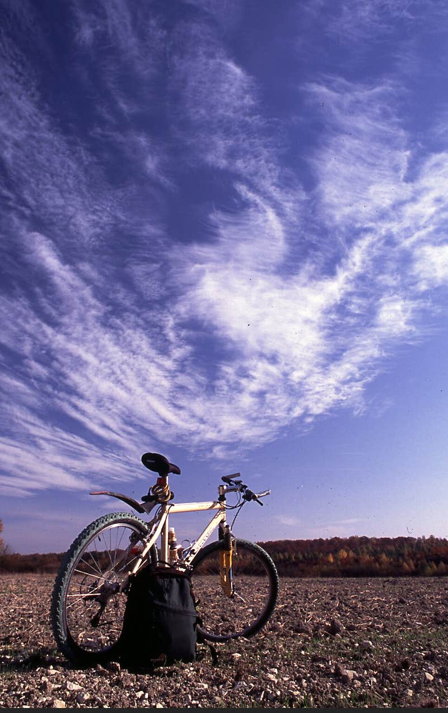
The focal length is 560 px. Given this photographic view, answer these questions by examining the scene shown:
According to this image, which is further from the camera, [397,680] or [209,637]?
[209,637]

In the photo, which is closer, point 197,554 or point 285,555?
point 197,554

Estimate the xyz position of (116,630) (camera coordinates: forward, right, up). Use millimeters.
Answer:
(5162, -993, -2546)

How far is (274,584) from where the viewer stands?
6.19m

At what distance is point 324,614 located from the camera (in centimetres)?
696

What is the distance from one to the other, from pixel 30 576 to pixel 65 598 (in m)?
12.9

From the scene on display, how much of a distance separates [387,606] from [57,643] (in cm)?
536

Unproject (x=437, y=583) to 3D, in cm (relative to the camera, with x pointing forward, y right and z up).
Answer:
(1133, 434, -463)

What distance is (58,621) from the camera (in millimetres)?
4109

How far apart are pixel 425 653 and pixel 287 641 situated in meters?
1.29

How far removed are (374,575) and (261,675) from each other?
38.5ft

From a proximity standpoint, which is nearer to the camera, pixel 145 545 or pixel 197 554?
pixel 145 545

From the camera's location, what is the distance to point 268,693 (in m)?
3.77

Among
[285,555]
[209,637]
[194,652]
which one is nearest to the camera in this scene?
[194,652]

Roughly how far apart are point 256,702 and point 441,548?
14086 millimetres

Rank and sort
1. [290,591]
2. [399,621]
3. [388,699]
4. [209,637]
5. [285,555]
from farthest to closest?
[285,555] → [290,591] → [399,621] → [209,637] → [388,699]

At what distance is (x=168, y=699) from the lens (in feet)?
11.8

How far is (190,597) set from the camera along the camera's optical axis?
4629mm

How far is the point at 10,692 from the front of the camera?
137 inches

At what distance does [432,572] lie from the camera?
574 inches
